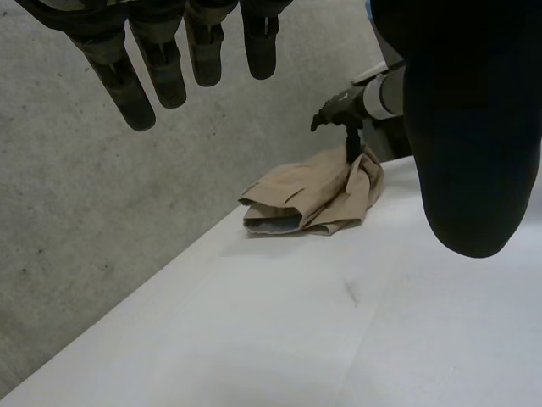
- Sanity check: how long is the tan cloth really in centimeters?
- Somewhere around 26.9 cm.
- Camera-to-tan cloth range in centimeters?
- It's 55.1 cm away.
